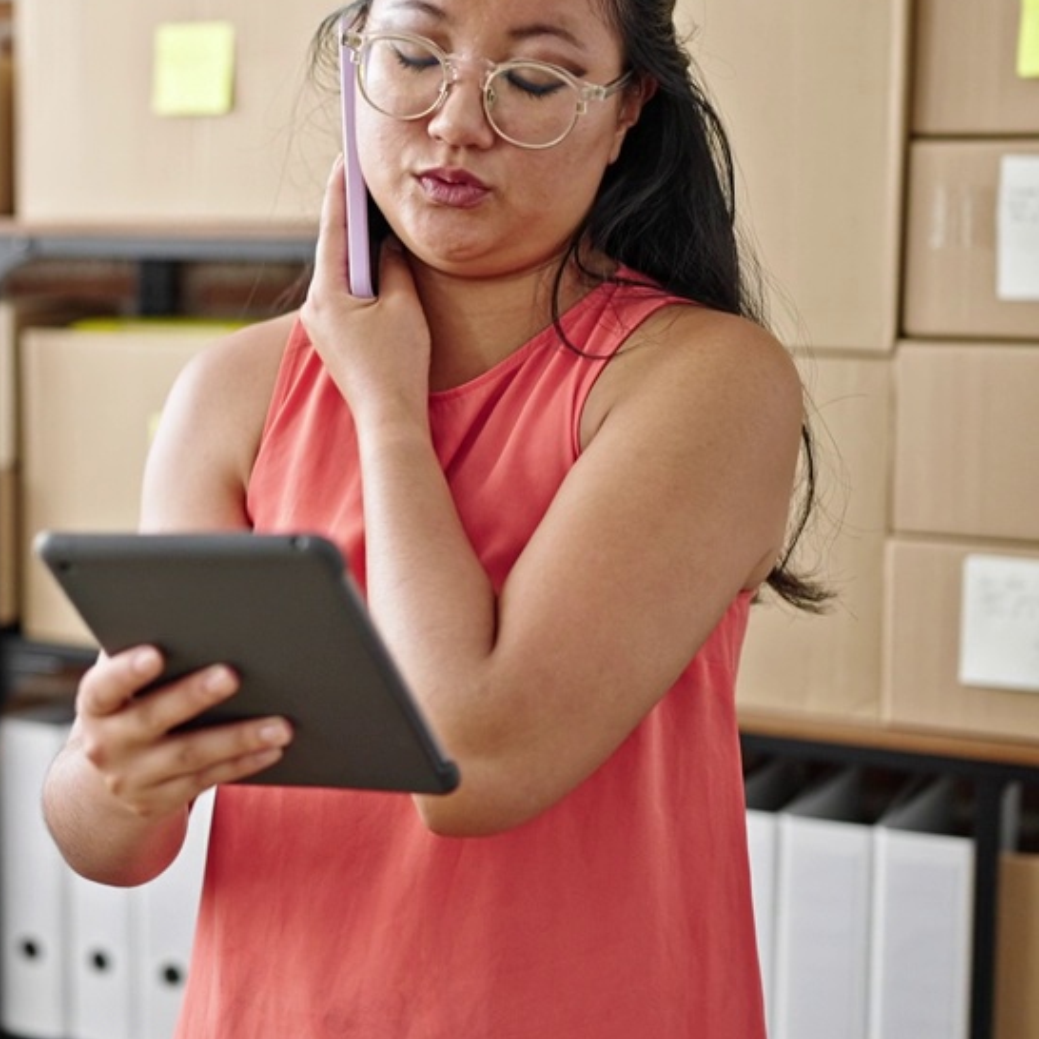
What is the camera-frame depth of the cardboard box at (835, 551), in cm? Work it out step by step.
Edge pixels: (826, 355), (808, 718)
True span across the view ≈ 38.1 cm
Span in the image = √((826 − 808)² + (718 − 355)²) = 363 px
Focal length ≈ 2080 px
Distance from the camera = focal length × true span ÷ span in the image = 2080 × 38.1 ÷ 363 = 218.3 cm
